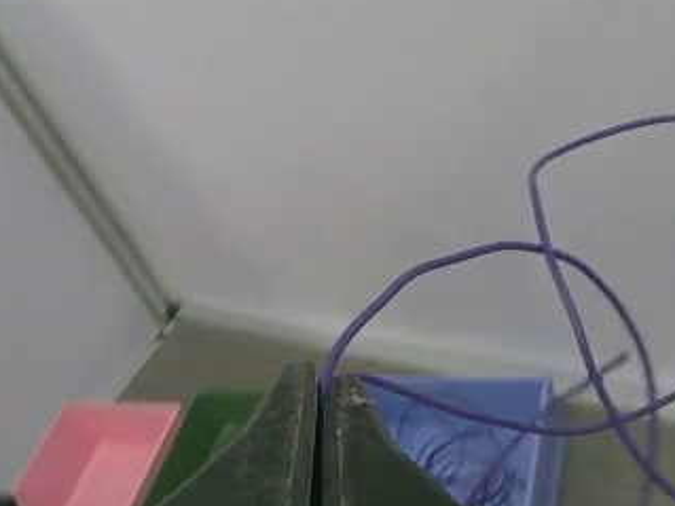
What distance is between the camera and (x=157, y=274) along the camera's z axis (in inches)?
41.07

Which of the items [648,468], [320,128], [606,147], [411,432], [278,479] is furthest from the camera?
[411,432]

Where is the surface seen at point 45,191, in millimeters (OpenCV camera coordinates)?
(-326, -68, 925)

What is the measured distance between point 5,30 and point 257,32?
1.066 ft

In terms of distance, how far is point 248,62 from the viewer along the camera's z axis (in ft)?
2.26

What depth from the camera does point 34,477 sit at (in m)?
0.81

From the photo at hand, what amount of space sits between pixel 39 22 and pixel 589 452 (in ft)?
2.08

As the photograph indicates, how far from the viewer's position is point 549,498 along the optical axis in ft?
2.07

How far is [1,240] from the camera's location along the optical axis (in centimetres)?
88.6

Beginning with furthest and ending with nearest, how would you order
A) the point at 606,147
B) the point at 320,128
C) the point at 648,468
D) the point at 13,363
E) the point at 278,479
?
the point at 13,363 → the point at 320,128 → the point at 648,468 → the point at 606,147 → the point at 278,479

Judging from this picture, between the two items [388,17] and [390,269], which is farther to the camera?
[390,269]

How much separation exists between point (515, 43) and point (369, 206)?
233 millimetres

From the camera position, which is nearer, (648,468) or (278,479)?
(278,479)

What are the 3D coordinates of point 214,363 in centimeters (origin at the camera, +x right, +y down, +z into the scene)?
(-13.9, 12.5, 93.5)

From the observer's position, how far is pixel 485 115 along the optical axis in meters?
0.60

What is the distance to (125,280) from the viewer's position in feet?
3.38

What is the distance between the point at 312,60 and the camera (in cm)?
65.0

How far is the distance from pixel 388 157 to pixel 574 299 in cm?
19.5

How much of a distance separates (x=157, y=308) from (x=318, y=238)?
1.092 ft

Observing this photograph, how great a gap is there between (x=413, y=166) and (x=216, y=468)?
0.60 m

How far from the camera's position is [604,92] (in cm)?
53.9

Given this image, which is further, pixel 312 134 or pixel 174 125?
pixel 174 125

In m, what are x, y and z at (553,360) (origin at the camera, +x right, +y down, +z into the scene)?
(0.199, 0.100, 0.763)
